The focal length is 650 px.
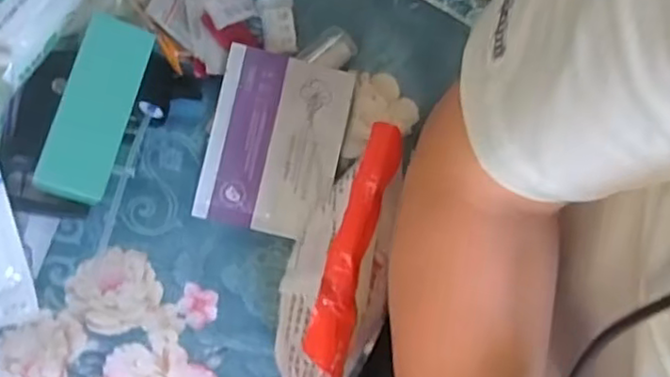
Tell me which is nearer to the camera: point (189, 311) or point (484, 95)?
point (484, 95)

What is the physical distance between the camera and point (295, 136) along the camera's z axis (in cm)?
55.0

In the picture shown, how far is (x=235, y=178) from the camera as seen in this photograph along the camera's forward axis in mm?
552

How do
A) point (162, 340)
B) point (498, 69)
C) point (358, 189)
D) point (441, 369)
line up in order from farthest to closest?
point (162, 340) > point (358, 189) > point (441, 369) > point (498, 69)

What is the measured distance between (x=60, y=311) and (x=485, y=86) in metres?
0.397

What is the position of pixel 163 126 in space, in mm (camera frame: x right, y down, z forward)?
(-153, -55, 563)

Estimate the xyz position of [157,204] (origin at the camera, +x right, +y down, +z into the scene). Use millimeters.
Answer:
(-153, 13, 548)

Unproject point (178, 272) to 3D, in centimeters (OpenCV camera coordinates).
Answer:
(-13.1, 6.8, 53.5)

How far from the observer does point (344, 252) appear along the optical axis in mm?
399

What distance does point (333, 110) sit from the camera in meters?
0.567

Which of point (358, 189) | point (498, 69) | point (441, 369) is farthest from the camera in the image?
point (358, 189)

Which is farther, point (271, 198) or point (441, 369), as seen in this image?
point (271, 198)

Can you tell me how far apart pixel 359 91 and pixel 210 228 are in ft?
0.584

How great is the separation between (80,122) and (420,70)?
29.7 cm

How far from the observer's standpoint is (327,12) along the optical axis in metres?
0.590

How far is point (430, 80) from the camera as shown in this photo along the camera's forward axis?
588 millimetres

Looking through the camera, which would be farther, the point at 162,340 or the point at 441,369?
the point at 162,340

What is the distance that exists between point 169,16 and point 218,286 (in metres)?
0.233

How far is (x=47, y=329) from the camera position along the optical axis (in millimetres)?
514

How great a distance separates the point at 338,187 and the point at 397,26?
0.689 feet

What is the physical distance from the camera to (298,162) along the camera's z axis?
55.3cm

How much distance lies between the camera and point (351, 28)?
588 mm

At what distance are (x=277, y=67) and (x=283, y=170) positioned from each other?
90 mm
